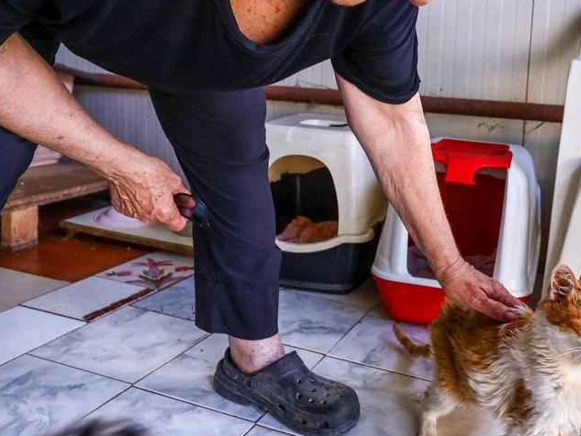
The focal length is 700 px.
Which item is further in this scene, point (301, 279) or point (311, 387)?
point (301, 279)

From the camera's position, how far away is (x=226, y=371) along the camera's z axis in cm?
144

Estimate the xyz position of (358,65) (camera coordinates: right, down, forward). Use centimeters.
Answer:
(11, -24, 108)

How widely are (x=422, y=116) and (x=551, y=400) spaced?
48cm

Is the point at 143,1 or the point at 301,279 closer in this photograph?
the point at 143,1

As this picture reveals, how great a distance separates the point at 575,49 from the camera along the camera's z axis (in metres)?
1.98

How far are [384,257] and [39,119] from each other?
44.0 inches

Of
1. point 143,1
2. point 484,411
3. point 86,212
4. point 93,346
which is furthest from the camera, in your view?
point 86,212

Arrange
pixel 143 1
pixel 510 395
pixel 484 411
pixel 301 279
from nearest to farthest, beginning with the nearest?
pixel 143 1 → pixel 510 395 → pixel 484 411 → pixel 301 279

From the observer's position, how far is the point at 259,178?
1.33 metres

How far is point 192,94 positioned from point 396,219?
2.49 ft

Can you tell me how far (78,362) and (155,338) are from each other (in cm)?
21

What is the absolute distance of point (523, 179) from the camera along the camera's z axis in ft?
5.54

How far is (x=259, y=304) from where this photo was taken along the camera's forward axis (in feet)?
4.49

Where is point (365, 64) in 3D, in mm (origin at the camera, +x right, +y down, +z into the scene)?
(114, -236, 1065)

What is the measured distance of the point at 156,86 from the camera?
0.98 metres

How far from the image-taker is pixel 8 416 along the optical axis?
135cm

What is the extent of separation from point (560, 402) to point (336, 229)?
110 centimetres

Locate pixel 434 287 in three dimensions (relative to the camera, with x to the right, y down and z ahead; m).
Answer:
(0.35, 0.17, 1.73)

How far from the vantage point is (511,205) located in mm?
1669

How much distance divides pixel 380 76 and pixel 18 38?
1.74 feet

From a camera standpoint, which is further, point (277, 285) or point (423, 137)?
point (277, 285)

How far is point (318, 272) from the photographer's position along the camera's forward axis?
203 centimetres
